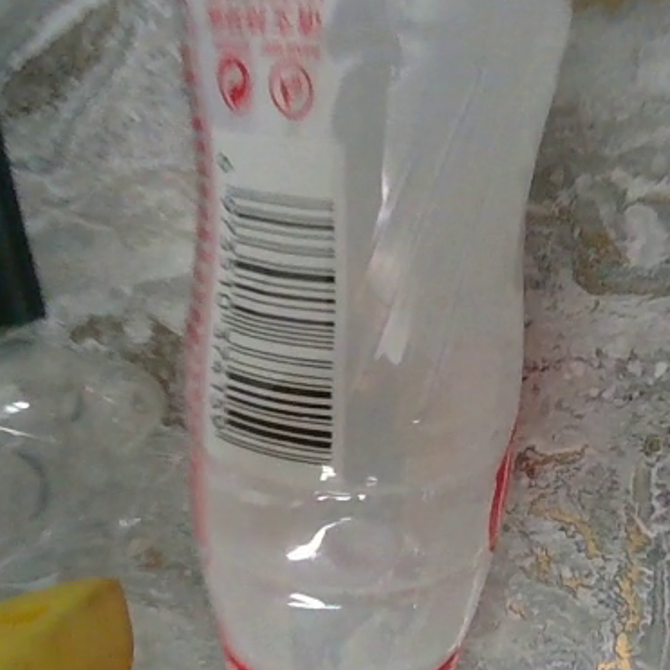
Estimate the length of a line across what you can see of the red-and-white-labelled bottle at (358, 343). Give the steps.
Physical size ≈ 4.9 cm
Opposite edges: (188, 343), (522, 343)
Apparent size = 522 - 188 = 334 px
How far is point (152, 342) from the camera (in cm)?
18.3
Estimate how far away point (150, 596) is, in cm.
19.6
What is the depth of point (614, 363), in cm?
12.7
